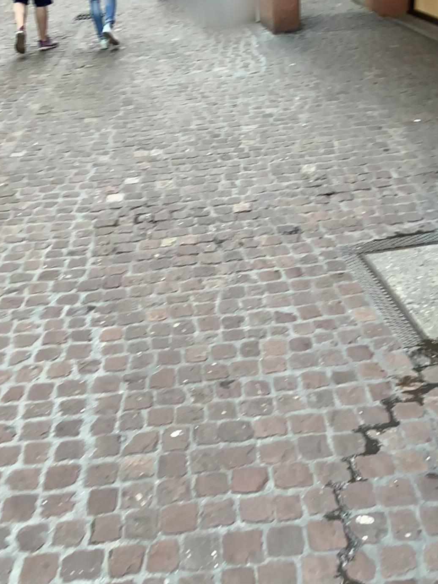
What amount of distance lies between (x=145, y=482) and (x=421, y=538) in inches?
31.0

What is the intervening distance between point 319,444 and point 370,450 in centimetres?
15

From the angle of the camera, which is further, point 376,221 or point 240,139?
point 240,139

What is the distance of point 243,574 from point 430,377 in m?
0.97

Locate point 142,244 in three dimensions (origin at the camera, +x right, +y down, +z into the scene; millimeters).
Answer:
(-377, -235, 3322)

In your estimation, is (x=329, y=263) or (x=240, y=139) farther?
(x=240, y=139)

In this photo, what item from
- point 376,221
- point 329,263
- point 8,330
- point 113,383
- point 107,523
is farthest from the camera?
point 376,221

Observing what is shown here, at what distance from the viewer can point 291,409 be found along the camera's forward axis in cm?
221

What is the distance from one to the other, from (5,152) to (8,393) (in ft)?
8.94

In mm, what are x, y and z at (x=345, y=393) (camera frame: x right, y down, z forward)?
(423, 340, 2248)

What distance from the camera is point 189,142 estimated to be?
14.8ft

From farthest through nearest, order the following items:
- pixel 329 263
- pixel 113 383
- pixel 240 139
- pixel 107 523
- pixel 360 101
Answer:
pixel 360 101
pixel 240 139
pixel 329 263
pixel 113 383
pixel 107 523

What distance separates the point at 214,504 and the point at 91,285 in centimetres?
141

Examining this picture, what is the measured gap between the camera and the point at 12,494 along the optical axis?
6.52 feet

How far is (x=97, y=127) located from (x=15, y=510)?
3545mm

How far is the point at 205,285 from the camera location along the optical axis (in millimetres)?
2927

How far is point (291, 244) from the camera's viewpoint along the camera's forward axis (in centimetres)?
318

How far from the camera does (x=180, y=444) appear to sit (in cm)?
212

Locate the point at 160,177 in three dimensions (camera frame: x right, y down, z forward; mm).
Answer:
(-346, -685, 4048)

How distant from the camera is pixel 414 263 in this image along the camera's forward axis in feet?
9.66

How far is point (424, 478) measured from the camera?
1.88 metres

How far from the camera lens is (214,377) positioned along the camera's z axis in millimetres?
2390
